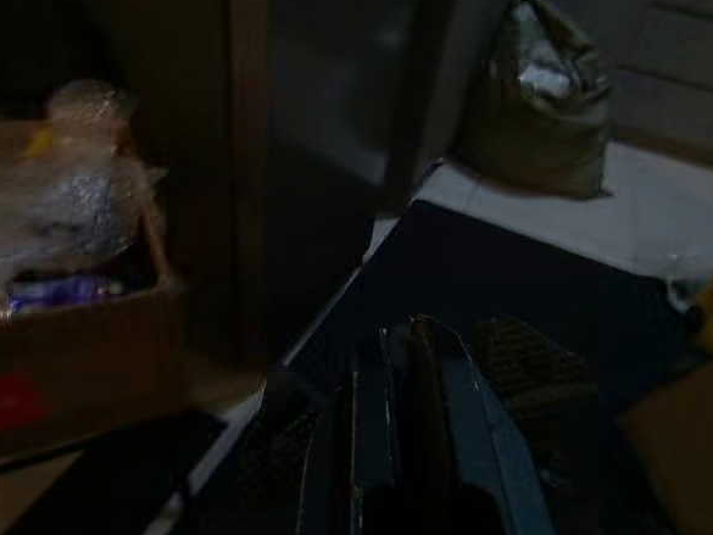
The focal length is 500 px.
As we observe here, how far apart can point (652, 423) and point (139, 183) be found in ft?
2.98

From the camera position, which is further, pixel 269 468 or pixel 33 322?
pixel 33 322

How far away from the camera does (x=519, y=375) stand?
0.370ft

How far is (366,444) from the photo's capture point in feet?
0.23

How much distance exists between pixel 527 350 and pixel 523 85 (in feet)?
4.94

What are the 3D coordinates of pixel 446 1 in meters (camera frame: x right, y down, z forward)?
(0.191, -0.562, 1.048)

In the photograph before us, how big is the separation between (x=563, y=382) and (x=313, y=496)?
0.218 ft

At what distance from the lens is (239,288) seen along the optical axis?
2.771 feet

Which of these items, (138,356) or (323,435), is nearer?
(323,435)

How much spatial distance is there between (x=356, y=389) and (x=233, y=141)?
25.82 inches

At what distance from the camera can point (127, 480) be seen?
82.2 cm

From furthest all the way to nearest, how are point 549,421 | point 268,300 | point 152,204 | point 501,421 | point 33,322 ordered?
point 268,300 → point 152,204 → point 33,322 → point 549,421 → point 501,421

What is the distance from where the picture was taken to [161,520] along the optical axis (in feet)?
2.57

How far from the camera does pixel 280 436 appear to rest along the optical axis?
111mm

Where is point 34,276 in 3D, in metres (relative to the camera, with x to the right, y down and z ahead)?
(-0.272, 0.007, 0.425)

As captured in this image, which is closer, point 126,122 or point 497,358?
point 497,358

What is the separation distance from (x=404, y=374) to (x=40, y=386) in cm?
44.7

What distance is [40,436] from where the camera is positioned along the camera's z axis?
47.1cm

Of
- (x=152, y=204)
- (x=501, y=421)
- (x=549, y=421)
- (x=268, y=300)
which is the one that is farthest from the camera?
(x=268, y=300)

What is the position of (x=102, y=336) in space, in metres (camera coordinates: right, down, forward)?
(-0.212, 0.058, 0.421)

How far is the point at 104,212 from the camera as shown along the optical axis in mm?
484

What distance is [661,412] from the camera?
86.8cm

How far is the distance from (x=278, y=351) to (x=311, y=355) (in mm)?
80
